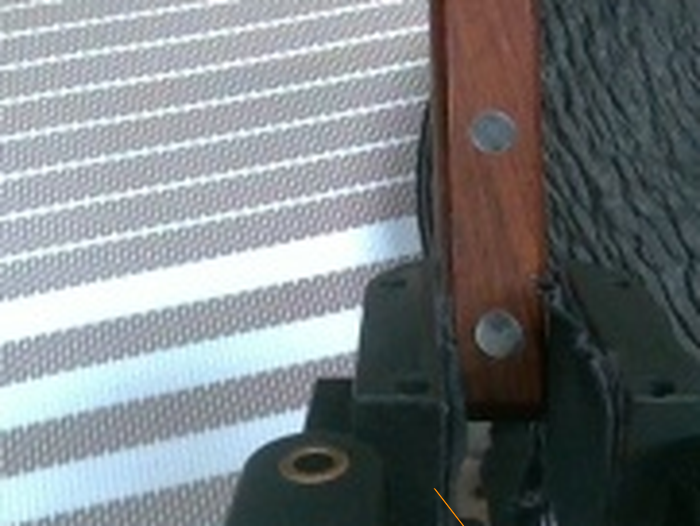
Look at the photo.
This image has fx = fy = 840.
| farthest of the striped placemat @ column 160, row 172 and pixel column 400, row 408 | the striped placemat @ column 160, row 172 |
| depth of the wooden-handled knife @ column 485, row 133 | 10 cm |
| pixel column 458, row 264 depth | 9 cm |
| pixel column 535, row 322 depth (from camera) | 9 cm |
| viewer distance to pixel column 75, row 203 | 23 cm |
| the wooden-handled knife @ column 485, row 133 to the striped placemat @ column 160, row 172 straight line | 15 cm |
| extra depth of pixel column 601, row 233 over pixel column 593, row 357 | 13 cm |
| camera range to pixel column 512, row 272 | 9 cm |
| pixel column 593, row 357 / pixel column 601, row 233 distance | 13 cm |
